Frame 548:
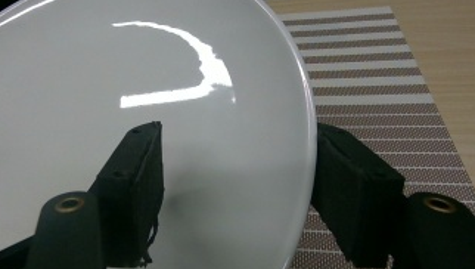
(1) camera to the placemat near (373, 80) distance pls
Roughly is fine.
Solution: 30 cm
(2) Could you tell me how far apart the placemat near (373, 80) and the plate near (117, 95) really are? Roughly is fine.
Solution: 23 cm
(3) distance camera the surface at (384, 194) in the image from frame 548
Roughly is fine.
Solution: 7 cm
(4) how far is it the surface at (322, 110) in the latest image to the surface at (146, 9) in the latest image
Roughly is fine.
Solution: 17 cm
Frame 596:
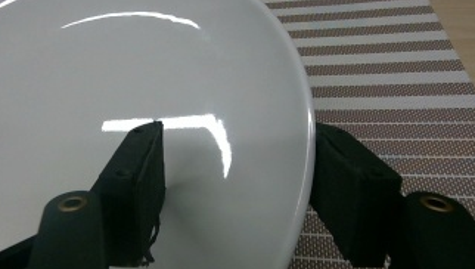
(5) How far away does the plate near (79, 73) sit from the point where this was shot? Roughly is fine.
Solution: 16 cm
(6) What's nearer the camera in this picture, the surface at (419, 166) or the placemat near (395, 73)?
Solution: the surface at (419, 166)
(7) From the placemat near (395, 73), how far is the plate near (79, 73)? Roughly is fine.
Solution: 22 cm
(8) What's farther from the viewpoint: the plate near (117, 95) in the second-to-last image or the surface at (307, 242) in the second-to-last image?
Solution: the surface at (307, 242) in the second-to-last image
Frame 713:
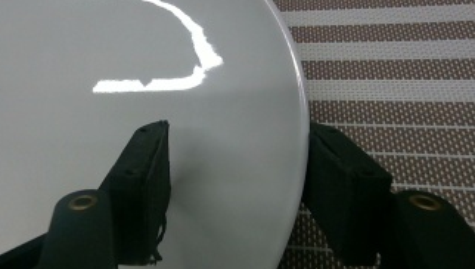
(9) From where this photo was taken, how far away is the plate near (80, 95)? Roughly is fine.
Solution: 14 cm
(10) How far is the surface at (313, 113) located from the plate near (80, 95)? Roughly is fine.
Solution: 10 cm
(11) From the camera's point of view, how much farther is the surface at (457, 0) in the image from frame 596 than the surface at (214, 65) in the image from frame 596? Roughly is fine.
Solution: 15 cm
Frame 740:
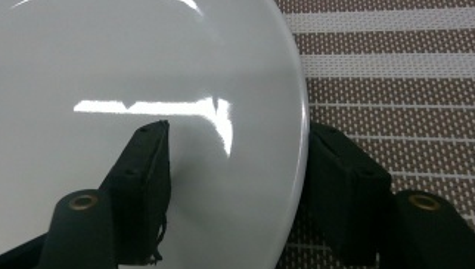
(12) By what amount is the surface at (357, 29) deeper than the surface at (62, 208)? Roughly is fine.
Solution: 7 cm
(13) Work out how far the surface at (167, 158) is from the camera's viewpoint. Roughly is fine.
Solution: 9 cm
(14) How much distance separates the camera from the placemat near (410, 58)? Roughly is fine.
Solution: 13 cm
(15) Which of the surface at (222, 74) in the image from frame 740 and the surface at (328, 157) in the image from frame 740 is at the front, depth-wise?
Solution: the surface at (328, 157) in the image from frame 740
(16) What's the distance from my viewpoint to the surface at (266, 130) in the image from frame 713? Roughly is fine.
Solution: 10 cm
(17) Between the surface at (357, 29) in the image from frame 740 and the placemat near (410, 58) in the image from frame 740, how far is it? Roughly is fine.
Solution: 2 cm
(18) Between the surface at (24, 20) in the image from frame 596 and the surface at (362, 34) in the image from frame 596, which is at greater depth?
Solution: the surface at (362, 34) in the image from frame 596
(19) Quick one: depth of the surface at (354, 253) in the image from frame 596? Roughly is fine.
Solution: 8 cm
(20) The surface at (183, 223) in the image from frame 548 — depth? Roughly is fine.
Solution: 10 cm
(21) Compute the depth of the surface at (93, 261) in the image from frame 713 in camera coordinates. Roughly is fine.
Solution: 5 cm
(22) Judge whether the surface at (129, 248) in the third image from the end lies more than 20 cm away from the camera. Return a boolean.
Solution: false
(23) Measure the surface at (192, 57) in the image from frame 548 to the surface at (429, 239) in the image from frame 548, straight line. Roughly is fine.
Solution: 12 cm
